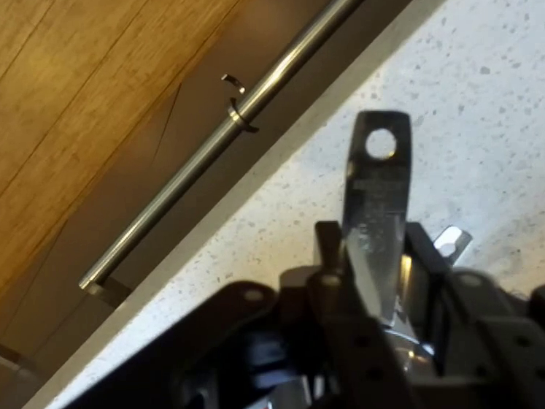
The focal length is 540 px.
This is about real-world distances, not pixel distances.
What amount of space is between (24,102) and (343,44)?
1.07 m

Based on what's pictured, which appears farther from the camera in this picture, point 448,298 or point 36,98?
point 36,98

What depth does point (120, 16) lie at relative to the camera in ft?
3.68

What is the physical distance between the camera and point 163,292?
0.30 m

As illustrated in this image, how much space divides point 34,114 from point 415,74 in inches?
45.03

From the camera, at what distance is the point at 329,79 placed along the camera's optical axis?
1.001 ft

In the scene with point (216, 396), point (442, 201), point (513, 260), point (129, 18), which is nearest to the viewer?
point (216, 396)

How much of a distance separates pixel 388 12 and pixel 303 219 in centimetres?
12.6

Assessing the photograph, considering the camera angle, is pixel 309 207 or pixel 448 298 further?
pixel 309 207

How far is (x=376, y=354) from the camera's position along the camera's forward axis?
3.71 inches

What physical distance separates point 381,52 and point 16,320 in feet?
2.56

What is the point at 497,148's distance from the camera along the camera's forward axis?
0.27 m

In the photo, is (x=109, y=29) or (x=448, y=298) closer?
(x=448, y=298)

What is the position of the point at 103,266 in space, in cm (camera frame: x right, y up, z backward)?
(-11.8, -4.3, -37.5)

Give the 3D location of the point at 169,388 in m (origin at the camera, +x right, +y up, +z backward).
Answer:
(-0.018, -0.031, -0.091)

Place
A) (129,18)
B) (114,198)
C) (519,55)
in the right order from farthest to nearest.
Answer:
(129,18)
(114,198)
(519,55)

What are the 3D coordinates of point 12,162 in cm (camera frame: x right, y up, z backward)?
(-61.3, 9.9, -125.8)

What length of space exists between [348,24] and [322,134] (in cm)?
8.8

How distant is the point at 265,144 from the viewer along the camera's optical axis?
0.33m

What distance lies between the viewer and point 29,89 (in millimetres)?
1182

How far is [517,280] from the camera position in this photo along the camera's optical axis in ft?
1.01

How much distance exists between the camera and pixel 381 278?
0.17 m

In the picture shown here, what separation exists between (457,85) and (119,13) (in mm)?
1018
